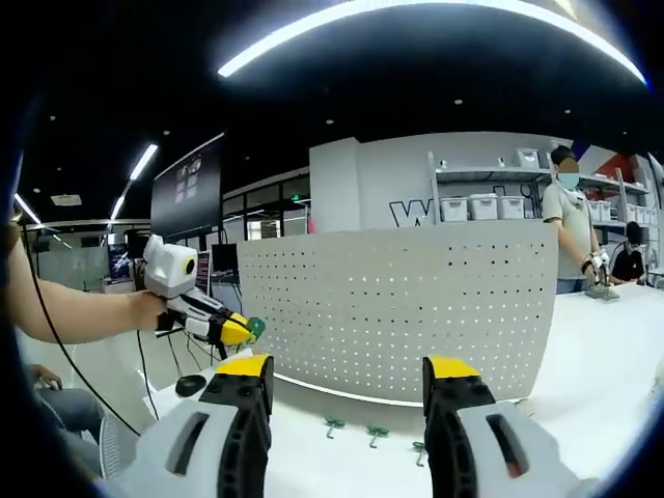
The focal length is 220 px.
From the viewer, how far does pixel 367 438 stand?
294 millimetres

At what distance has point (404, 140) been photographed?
8.911 feet

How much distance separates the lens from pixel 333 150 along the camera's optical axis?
2.923m

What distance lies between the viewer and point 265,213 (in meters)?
4.295

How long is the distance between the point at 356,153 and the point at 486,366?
305.1 cm

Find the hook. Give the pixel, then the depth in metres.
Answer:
[253, 329], 0.263 metres

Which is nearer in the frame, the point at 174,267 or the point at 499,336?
the point at 174,267

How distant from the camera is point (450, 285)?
33.5 cm

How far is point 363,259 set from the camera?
393 millimetres

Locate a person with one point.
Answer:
[572, 233]

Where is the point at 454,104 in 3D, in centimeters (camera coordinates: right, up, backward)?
(129.3, 177.0, -186.6)

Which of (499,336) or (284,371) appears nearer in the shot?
(499,336)

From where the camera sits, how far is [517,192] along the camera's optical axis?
84.96 inches

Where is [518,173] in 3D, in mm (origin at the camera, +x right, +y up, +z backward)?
(1944, 915, -1748)

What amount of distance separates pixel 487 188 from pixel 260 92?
115.10 inches

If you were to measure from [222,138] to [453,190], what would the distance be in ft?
8.769

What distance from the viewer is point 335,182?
9.578ft

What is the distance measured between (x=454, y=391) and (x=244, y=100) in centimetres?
269.7

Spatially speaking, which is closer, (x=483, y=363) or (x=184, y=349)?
(x=483, y=363)
